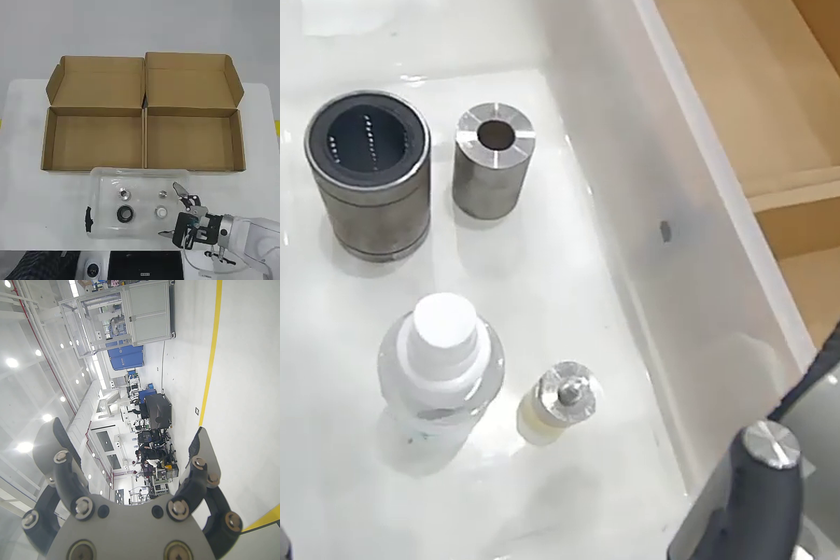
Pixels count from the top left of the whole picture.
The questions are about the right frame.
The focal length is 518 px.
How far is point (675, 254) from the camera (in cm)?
22.6
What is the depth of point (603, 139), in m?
0.273
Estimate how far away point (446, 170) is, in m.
0.291
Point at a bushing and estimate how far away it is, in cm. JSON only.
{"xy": [491, 158], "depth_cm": 23.6}
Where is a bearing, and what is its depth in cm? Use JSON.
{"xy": [368, 177], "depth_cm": 20.5}
